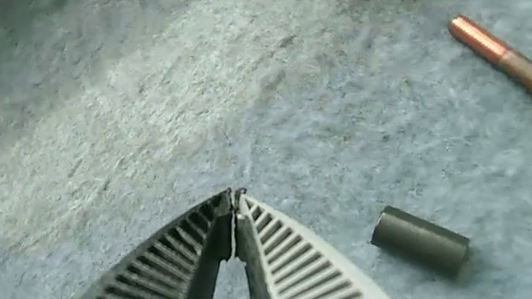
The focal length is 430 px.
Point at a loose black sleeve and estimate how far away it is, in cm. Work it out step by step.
Position in the image: (420, 241)
Endpoints: (414, 260), (429, 223)
Apparent span = √((429 - 414)² + (260 - 223)²) = 40 px
Real span ≈ 1.6 cm
Depth = focal length × real span / apparent span = 430 × 1.6 / 40 = 17.2 cm
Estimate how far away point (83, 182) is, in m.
0.26
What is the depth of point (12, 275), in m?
0.26
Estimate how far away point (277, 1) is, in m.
0.24
